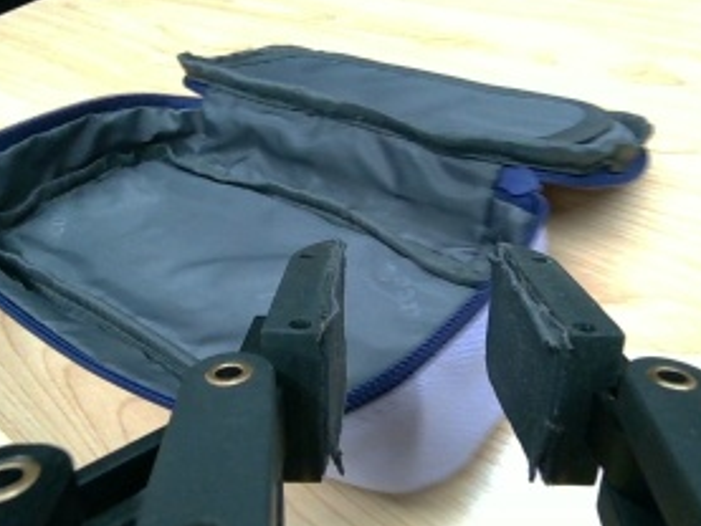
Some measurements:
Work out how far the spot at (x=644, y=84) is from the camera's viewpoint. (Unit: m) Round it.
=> 0.29 m
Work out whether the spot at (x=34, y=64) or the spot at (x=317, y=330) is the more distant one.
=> the spot at (x=34, y=64)
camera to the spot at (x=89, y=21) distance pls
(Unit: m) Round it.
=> 0.43 m
